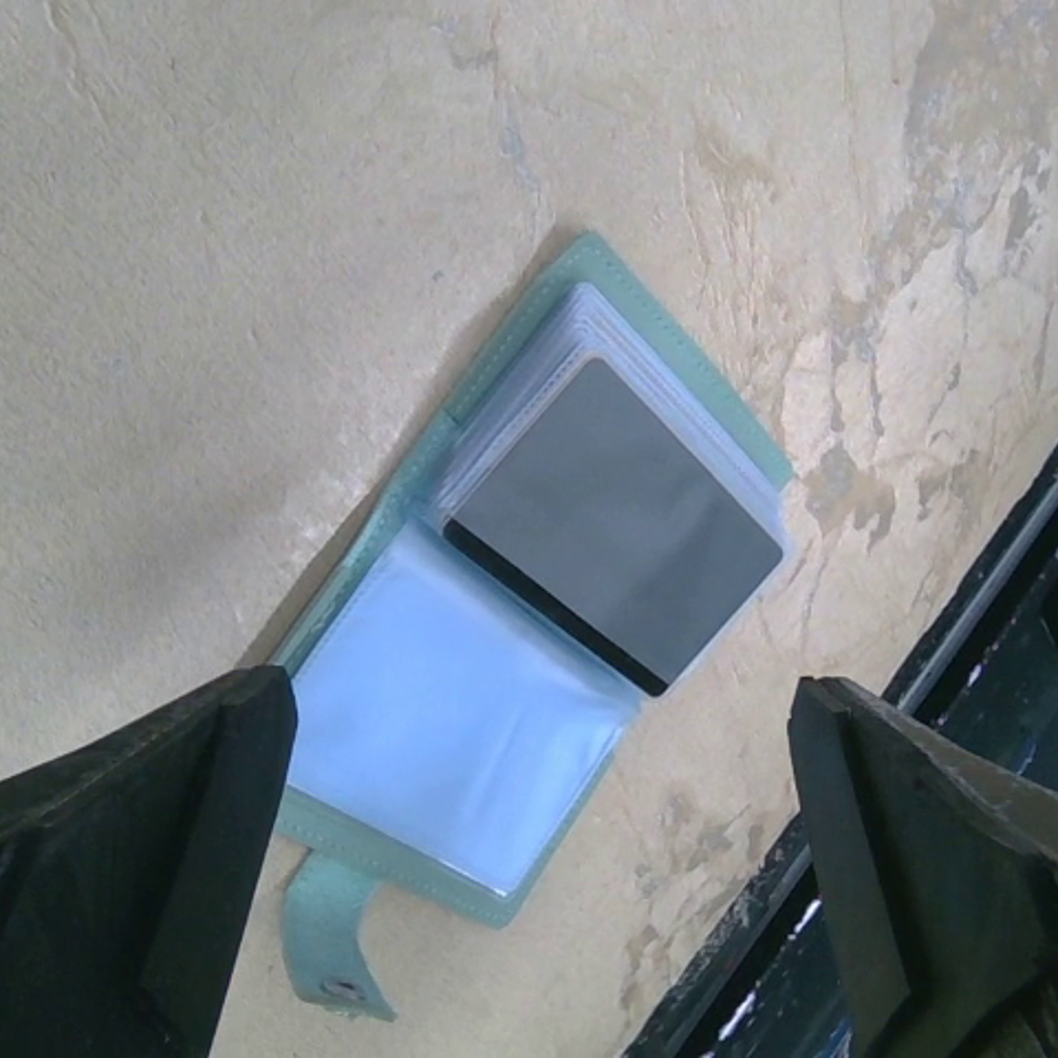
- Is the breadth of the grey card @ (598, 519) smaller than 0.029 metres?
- no
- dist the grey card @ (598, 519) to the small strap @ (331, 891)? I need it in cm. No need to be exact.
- 11 centimetres
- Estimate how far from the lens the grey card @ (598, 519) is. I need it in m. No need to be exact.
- 0.23 metres
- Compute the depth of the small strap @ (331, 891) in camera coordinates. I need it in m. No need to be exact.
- 0.23 metres
